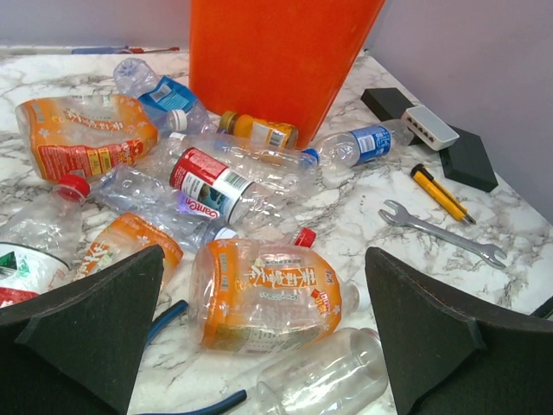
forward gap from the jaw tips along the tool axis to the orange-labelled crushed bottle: 7.0 centimeters
